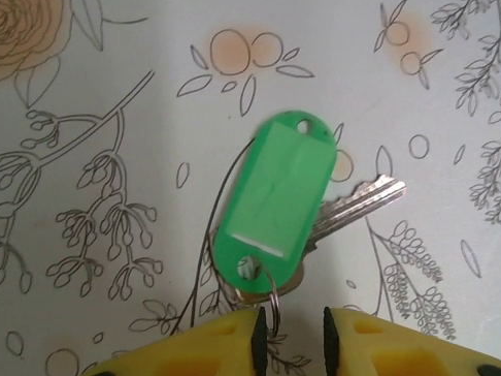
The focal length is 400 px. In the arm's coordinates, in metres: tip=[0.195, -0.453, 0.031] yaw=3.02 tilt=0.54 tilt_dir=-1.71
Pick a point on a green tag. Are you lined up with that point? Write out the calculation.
Green tag: at (269, 201)
Spot straight below the gripper: (294, 313)
Gap right in the image ~ -0.006 m
Gap up in the image ~ 0.030 m
Image right, in the arm's axes = (cos(yaw), sin(yaw)) = (cos(3.02), sin(3.02)) = (-0.993, 0.121)
Image up, in the arm's axes = (-sin(yaw), cos(yaw)) = (-0.121, -0.993)
Move = gap right * image right + gap up * image up = -0.006 * (-0.993, 0.121) + 0.030 * (-0.121, -0.993) = (0.002, -0.031) m
Target = tip + move = (0.195, -0.453) + (0.002, -0.031) = (0.197, -0.484) m
Length of the move = sqrt(0.002**2 + (-0.031)**2) = 0.031 m
Lined up (within 0.02 m)? 0.031 >= 0.02, so no
